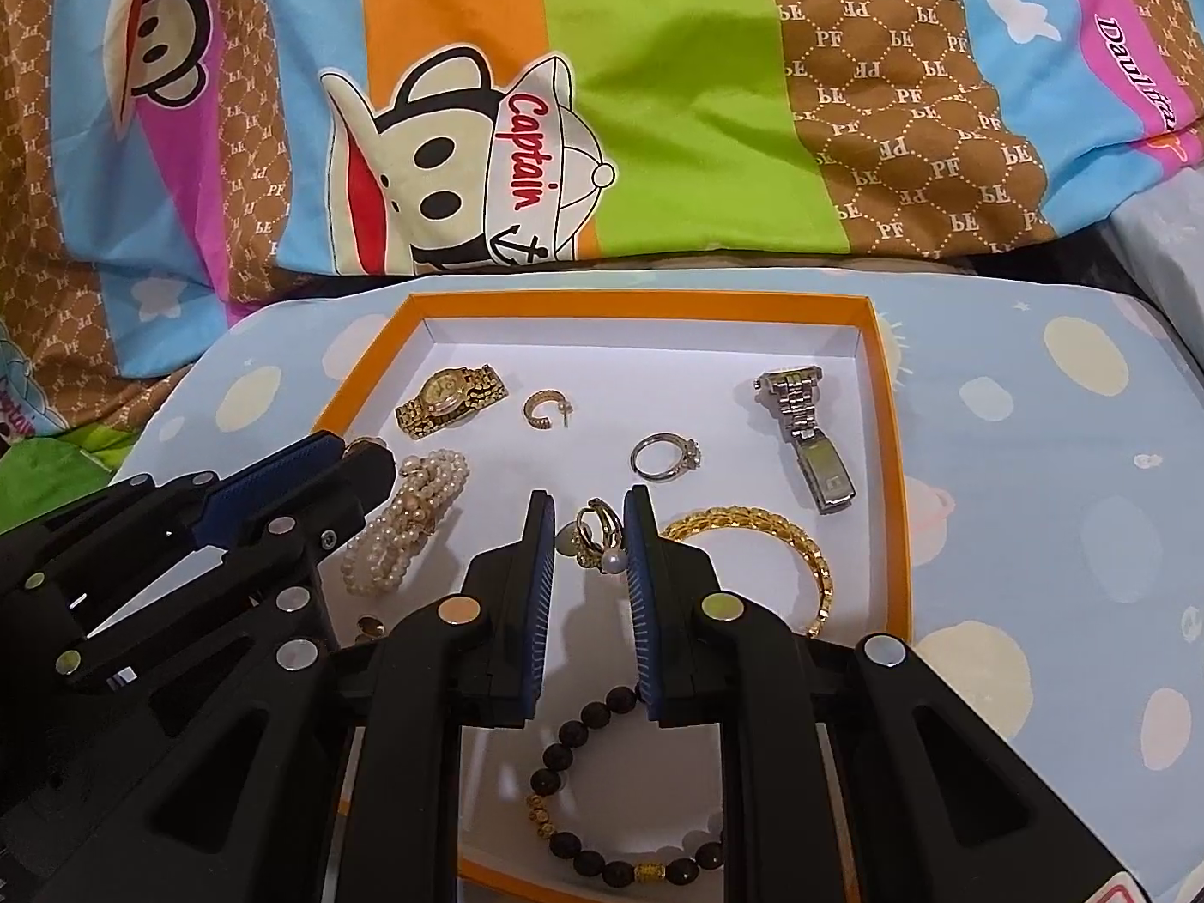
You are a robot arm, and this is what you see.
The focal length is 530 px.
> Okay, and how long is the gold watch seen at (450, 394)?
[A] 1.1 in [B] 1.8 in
[B] 1.8 in
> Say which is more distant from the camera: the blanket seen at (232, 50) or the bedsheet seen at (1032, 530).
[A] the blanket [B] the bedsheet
[A] the blanket
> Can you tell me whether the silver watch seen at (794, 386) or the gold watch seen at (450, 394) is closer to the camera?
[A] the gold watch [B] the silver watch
[B] the silver watch
